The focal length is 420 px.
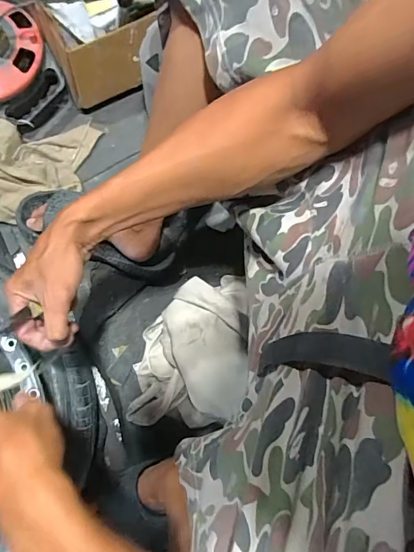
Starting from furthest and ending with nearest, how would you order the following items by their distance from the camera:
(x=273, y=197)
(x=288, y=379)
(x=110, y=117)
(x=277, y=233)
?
(x=110, y=117)
(x=273, y=197)
(x=277, y=233)
(x=288, y=379)

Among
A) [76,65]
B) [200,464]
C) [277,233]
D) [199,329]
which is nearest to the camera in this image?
[200,464]

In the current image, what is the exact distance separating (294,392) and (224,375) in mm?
309

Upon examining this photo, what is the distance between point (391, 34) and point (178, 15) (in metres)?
0.277

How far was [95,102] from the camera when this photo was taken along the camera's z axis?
814mm

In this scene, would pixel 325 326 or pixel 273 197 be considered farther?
pixel 273 197

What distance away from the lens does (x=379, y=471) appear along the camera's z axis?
25.4cm

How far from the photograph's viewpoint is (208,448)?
0.370 metres

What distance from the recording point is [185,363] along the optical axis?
615 millimetres

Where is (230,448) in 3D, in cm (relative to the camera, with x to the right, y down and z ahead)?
(1.8, 14.3, 33.5)

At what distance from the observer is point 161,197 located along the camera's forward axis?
40.1cm

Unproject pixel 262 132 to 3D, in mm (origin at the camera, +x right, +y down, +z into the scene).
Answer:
(41, -114, 378)

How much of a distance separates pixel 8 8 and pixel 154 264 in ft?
1.746

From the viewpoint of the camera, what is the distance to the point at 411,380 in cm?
22.6

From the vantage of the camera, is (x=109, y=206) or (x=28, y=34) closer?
(x=109, y=206)

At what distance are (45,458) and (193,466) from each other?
176 millimetres

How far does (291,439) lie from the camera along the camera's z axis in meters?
0.283

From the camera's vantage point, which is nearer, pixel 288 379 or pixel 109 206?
pixel 288 379

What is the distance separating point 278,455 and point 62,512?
14.9 cm

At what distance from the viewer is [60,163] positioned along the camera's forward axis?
2.573 ft

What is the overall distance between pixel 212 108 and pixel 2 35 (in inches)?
22.25

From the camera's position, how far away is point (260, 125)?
1.232 ft

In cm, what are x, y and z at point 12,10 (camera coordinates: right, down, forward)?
(-34.6, -45.9, 75.5)
